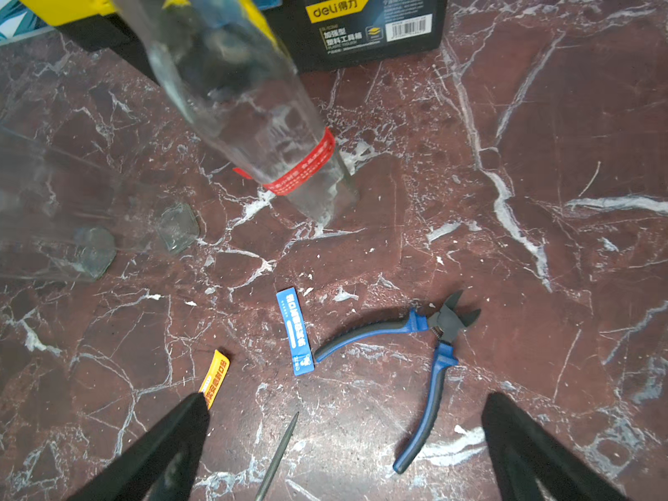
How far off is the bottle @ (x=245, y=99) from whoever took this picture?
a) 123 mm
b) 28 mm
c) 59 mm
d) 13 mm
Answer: a
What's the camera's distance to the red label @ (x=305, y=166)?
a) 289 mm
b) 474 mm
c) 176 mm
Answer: c
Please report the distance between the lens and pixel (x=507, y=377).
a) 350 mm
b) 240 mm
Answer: b
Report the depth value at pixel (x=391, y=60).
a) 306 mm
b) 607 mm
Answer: a
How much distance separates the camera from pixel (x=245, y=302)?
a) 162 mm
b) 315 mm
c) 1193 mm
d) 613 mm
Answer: b
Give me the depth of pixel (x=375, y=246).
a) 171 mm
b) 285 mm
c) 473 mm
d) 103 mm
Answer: b
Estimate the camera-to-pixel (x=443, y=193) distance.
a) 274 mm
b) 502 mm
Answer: a
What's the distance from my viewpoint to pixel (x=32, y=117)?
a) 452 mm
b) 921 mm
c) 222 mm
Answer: a
